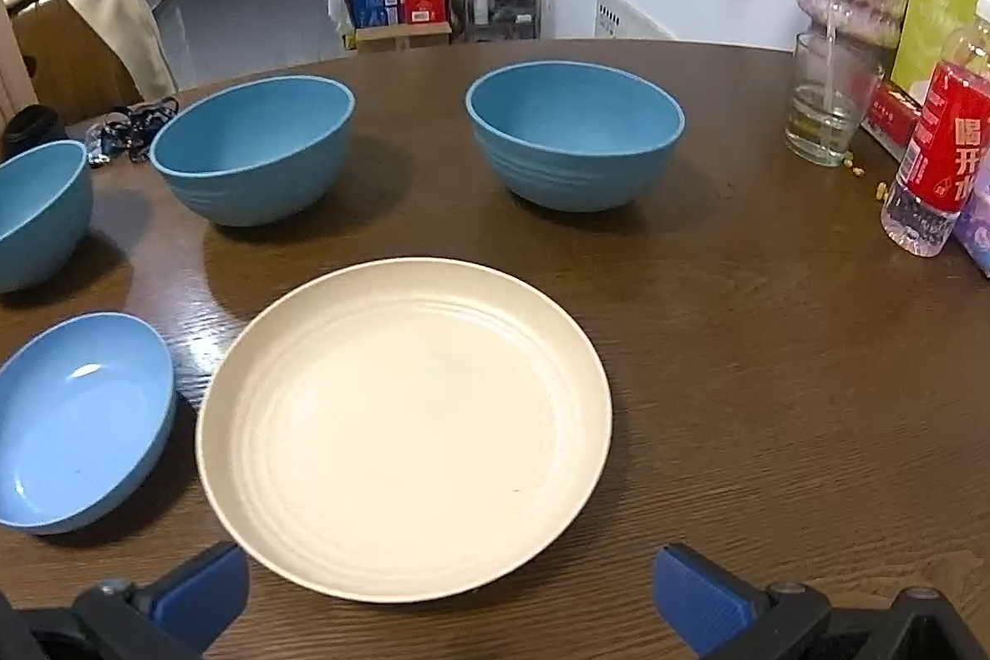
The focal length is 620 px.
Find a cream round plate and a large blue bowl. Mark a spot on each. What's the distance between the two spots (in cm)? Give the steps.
Cream round plate: at (403, 430), depth ≈ 30.3 cm
Large blue bowl: at (575, 135), depth ≈ 44.1 cm
Offset in the image plane ≈ 24.8 cm
Depth offset = 44.1 − 30.3 = 13.8 cm
Straight-line distance = √(offset in the image plane² + depth offset²) = √(24.8² + 13.8²) = 28.4 cm
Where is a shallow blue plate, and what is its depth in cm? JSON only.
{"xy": [73, 423], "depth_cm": 31.5}
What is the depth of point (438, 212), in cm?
41.9
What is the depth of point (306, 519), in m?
0.275
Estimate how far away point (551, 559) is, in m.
0.265
